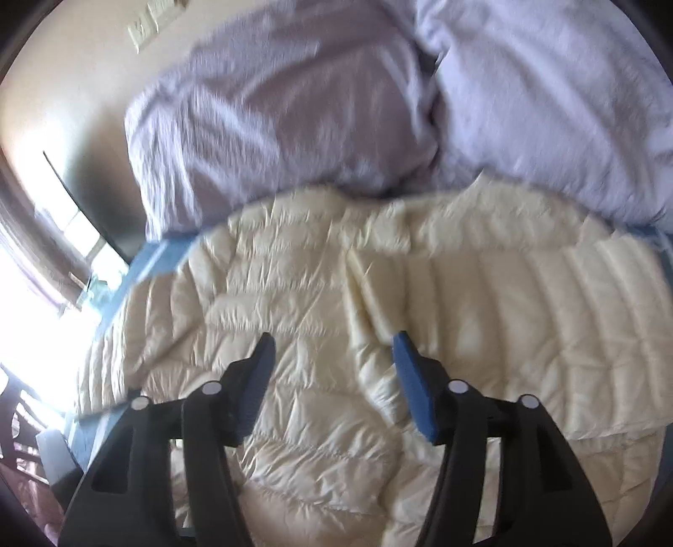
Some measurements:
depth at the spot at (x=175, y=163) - 33.2 cm
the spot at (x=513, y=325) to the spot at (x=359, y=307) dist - 13.4 cm
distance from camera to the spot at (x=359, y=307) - 21.5 cm
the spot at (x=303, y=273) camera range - 26.6 cm
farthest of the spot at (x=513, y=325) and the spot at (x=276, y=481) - the spot at (x=513, y=325)
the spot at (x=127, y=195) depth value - 67.4 cm
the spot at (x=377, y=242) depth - 26.5 cm
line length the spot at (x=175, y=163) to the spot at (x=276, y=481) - 44.2 cm
